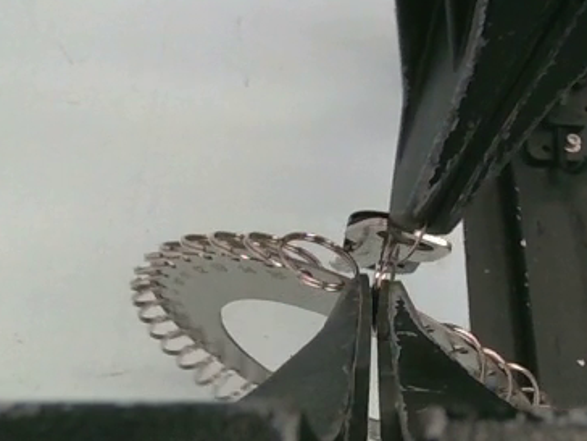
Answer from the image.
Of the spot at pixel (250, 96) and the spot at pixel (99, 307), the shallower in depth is the spot at pixel (99, 307).
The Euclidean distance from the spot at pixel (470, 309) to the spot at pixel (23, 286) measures 29 cm.
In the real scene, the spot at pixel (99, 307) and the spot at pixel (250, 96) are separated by 19 cm, point to point.
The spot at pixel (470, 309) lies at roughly 42 cm from the camera.
